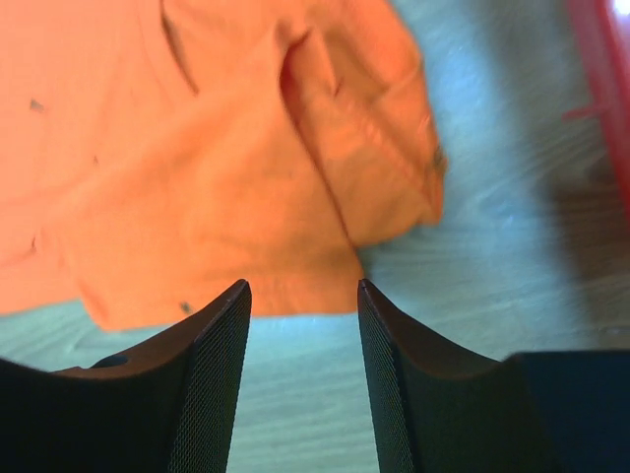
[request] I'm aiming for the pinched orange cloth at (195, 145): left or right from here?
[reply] Left
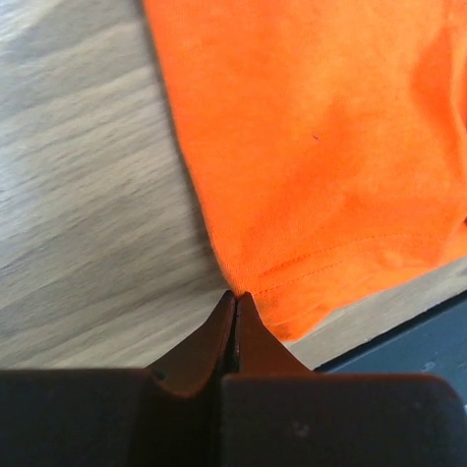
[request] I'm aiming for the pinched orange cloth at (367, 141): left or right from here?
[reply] Right
